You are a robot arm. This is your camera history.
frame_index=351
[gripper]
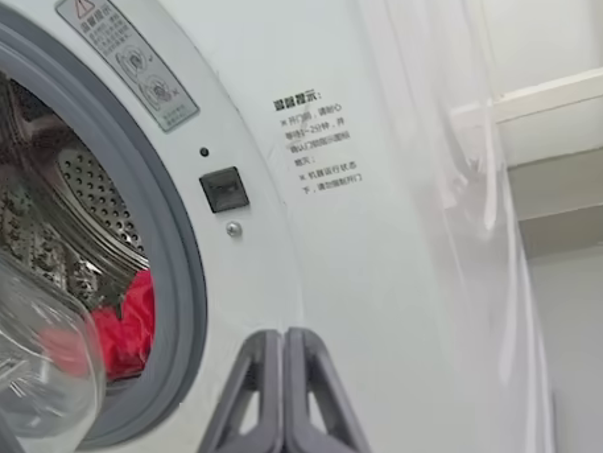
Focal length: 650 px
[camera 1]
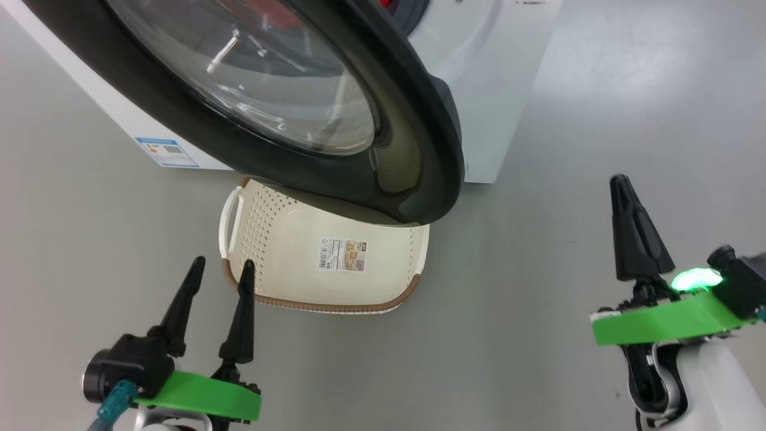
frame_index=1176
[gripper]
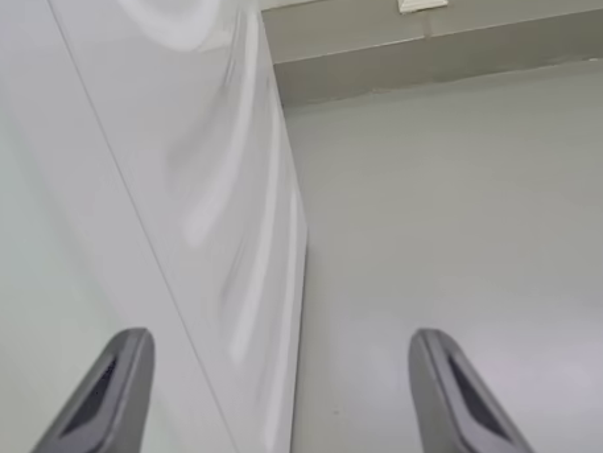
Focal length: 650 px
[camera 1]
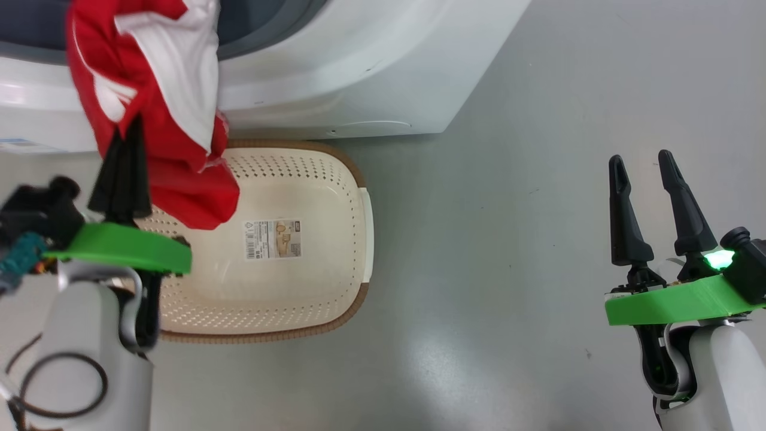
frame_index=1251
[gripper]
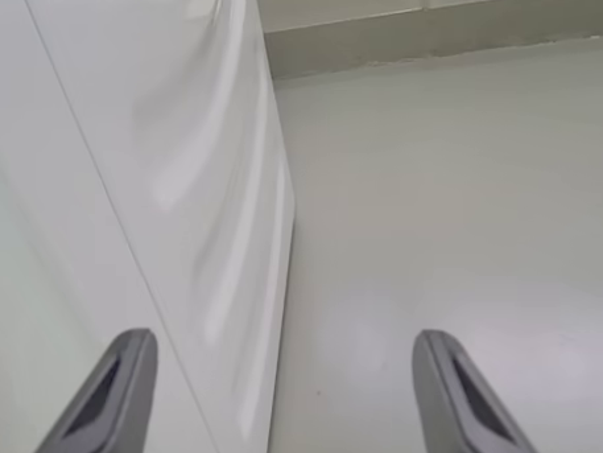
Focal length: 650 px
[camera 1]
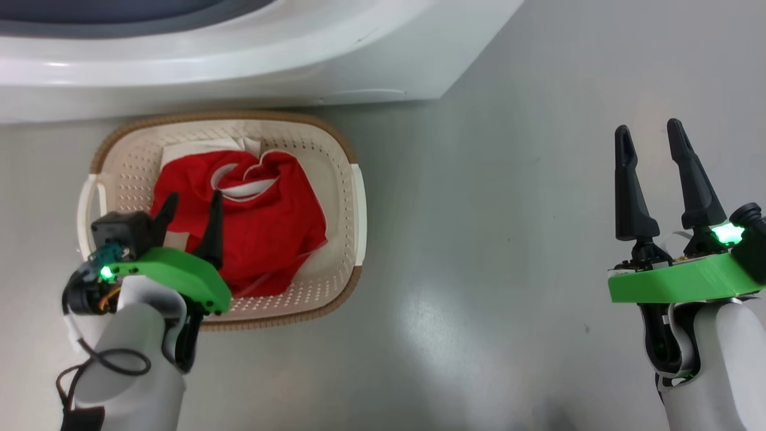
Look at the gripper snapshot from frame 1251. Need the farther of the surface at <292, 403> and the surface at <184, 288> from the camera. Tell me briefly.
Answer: The surface at <292, 403> is deeper.
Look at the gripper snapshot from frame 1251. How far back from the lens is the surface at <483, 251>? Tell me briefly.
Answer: The depth is 68.3 cm.
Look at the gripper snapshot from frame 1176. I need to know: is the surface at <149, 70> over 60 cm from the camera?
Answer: No.
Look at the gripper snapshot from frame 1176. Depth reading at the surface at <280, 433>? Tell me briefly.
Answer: Roughly 51.5 cm.
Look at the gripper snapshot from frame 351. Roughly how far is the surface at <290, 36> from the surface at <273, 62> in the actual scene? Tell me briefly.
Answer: Close to 1.4 cm.
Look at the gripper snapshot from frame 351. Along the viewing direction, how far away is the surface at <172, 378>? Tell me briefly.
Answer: 42.2 cm, roughly.
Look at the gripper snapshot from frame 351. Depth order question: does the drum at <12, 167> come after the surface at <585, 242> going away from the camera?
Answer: No.
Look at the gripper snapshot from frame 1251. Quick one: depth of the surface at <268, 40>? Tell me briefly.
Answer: Looks like 106.1 cm.
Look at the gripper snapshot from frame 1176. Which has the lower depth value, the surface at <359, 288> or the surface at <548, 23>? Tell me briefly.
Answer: The surface at <359, 288> is nearer the lens.
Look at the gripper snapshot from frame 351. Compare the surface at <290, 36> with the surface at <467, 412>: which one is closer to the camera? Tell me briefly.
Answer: That's the surface at <290, 36>.
